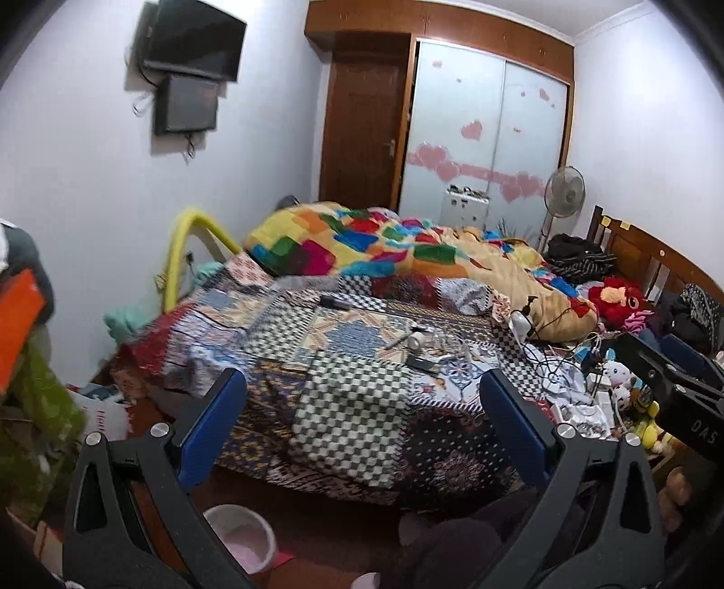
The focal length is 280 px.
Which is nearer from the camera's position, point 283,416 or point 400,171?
point 283,416

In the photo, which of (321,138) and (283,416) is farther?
(321,138)

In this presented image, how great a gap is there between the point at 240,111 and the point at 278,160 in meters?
0.725

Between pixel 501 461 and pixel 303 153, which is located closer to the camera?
pixel 501 461

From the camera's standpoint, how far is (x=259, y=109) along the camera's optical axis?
1.603 metres

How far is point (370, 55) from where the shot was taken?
2186 mm

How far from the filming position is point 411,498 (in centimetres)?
42.3

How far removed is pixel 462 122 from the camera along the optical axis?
195.3 centimetres

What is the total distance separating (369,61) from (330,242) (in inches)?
104.35

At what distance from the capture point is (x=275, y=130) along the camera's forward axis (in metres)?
1.928

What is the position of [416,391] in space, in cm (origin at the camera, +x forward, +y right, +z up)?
(49.2, 10.1, -18.5)

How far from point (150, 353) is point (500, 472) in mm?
759

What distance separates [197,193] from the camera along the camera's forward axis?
1288 mm

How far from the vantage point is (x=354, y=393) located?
0.482 metres

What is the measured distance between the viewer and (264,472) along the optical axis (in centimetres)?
43.7

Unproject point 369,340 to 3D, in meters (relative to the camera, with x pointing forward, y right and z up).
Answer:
(0.611, 0.015, -0.107)

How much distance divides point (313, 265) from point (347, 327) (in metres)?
0.367

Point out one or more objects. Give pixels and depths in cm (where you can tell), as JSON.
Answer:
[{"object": "patterned bedspread", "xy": [353, 399], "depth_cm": 48.0}, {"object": "colourful quilt", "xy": [407, 248]}, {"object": "fan", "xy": [564, 192], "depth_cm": 157.8}, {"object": "white waste bin", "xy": [242, 535]}]
